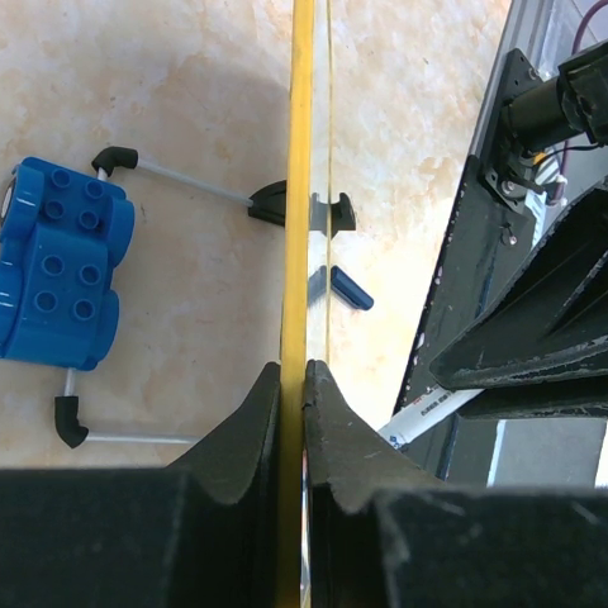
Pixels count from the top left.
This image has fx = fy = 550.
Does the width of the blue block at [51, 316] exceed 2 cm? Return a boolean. true
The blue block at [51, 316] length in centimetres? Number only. 9
